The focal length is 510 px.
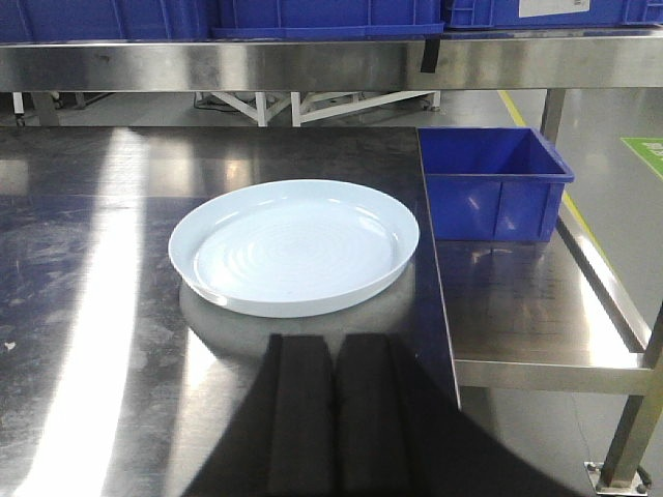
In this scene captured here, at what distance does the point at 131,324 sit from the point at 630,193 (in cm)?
215.9

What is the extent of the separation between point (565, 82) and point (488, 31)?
14.3cm

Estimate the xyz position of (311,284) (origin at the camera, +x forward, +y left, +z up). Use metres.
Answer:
(0.359, 0.014, -0.037)

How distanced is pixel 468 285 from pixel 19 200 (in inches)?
31.22

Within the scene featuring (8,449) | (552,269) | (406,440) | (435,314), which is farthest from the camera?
(552,269)

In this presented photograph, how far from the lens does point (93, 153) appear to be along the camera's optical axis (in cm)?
61.3

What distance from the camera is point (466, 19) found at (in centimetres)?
77.8

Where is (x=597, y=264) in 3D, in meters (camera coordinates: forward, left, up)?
(1.048, -0.537, -0.067)

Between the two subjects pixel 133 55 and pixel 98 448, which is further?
pixel 133 55

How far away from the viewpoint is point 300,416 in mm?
85

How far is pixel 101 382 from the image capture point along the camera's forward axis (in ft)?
0.929

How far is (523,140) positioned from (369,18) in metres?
0.597

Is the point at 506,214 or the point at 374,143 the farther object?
the point at 506,214

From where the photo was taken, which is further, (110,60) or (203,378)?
(110,60)

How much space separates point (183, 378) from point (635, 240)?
183.5 cm

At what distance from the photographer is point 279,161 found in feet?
1.893

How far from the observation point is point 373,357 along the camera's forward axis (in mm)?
103

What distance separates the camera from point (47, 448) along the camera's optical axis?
0.245 metres

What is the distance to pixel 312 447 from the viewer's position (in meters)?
0.078

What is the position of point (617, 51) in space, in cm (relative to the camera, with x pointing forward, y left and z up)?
(59.2, -32.7, 20.7)

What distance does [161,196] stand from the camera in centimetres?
50.3

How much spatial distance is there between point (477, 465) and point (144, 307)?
30.8cm

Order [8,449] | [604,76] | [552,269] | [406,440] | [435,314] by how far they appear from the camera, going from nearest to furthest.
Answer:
[406,440]
[8,449]
[435,314]
[604,76]
[552,269]
